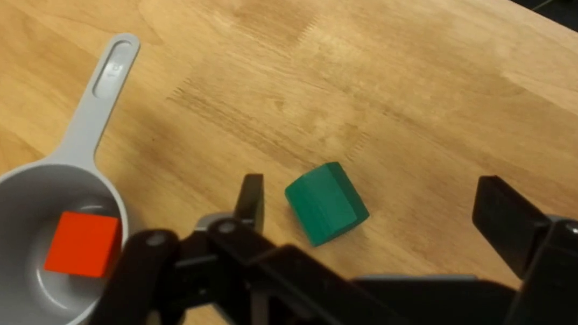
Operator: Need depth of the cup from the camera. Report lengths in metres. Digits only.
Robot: 0.213
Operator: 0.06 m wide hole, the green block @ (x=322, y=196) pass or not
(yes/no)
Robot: Yes.
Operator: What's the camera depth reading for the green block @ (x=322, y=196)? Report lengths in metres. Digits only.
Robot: 0.221
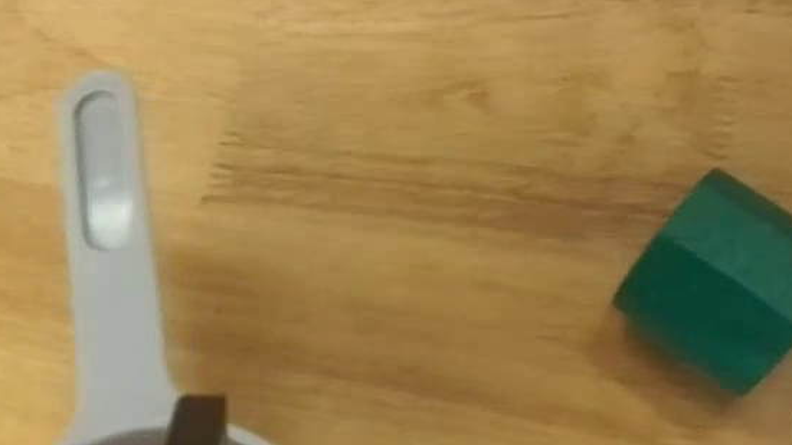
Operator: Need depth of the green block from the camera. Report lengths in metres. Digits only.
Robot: 0.227
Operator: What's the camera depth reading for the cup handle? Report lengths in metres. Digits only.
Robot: 0.218
